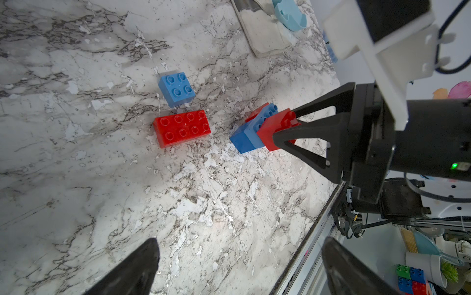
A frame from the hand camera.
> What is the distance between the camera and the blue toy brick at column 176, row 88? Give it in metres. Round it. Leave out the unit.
0.20
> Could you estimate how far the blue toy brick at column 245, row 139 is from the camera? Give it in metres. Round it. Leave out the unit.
0.24
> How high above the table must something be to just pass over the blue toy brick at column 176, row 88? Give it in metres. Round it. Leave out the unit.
0.03
